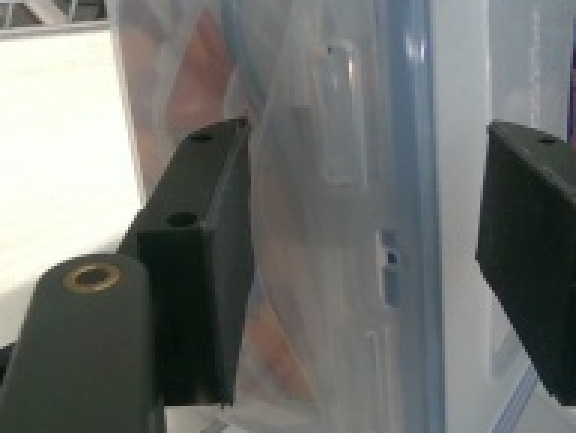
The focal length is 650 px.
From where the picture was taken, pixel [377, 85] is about 10 cm away.
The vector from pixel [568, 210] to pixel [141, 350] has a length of 6 cm.
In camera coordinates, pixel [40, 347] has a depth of 7 cm.
